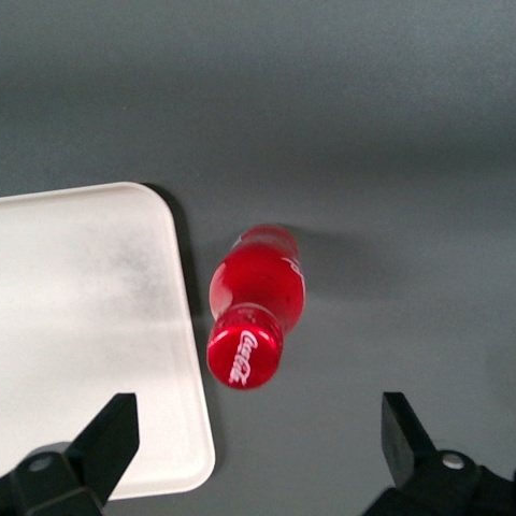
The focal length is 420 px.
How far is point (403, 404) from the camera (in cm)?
12.9
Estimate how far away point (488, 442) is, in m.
0.362
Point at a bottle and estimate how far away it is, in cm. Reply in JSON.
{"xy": [258, 282], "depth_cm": 18.9}
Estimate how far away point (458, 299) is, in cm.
33.4
